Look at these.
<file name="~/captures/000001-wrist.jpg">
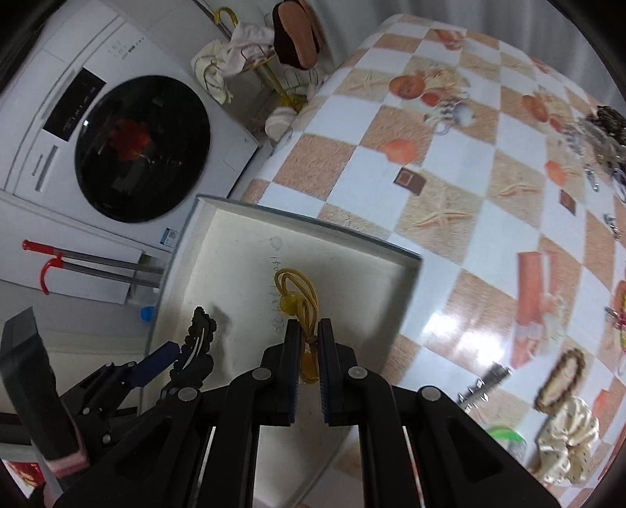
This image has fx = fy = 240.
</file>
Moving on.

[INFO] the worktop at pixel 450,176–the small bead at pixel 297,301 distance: 7in
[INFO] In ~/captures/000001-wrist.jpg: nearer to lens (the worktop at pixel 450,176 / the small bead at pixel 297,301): the small bead
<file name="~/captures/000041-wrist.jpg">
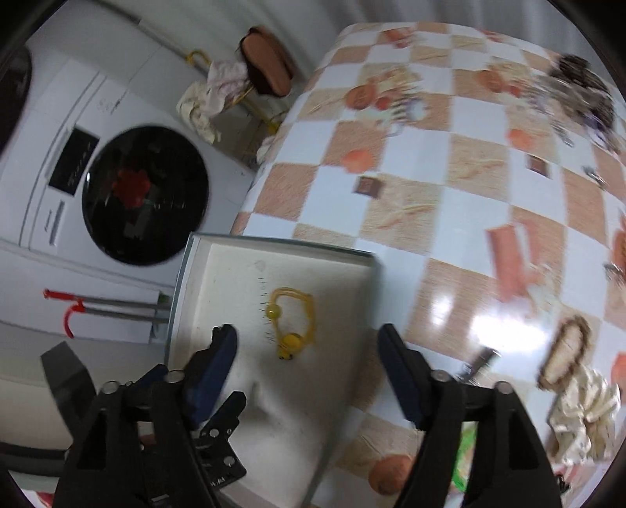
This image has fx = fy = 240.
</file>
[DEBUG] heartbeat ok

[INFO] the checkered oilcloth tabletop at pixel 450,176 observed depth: 7in
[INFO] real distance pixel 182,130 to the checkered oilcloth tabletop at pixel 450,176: 34in
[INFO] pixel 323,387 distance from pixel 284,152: 10in
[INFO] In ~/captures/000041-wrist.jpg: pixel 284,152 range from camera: 11in
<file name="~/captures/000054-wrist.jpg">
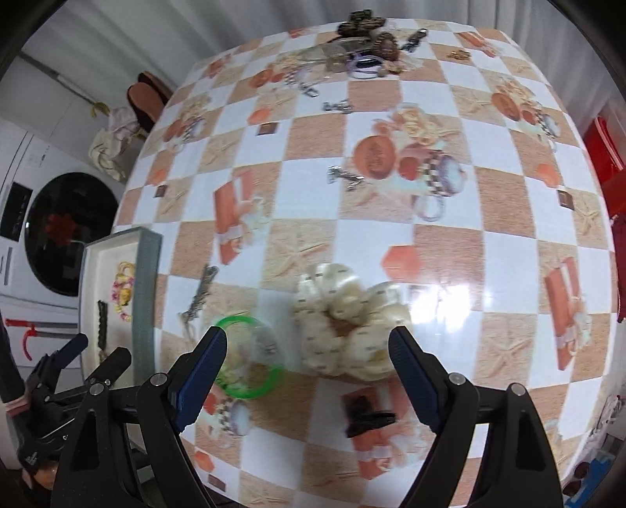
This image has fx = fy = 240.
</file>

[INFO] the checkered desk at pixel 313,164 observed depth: 9in
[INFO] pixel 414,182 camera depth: 8in
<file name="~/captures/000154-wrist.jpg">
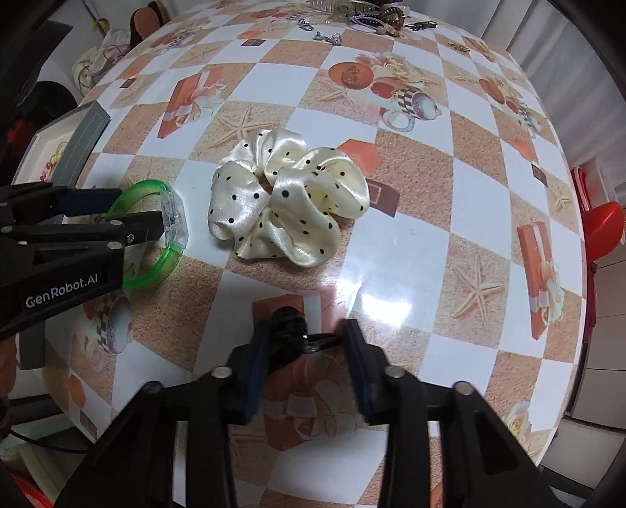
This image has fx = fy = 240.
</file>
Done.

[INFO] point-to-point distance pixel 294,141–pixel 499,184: 7in
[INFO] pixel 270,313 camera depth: 5in
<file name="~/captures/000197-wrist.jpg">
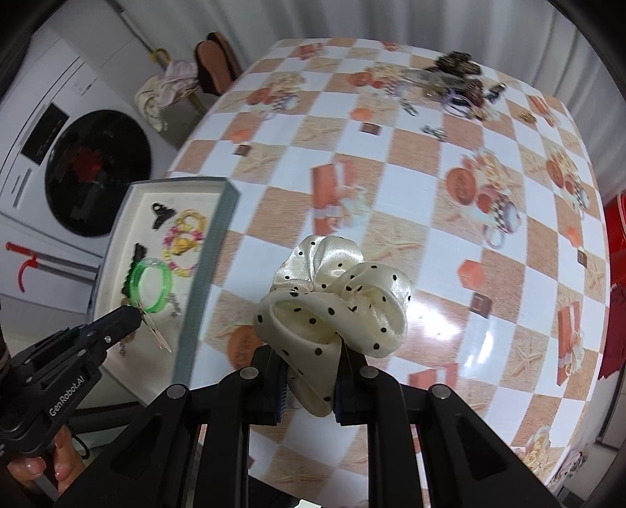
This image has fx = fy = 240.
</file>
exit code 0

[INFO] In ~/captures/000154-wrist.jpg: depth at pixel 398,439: 2in
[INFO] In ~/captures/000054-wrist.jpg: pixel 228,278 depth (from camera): 9in
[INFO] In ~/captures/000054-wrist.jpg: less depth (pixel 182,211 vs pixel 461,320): pixel 461,320
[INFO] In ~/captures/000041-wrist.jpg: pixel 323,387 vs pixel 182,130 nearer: pixel 323,387
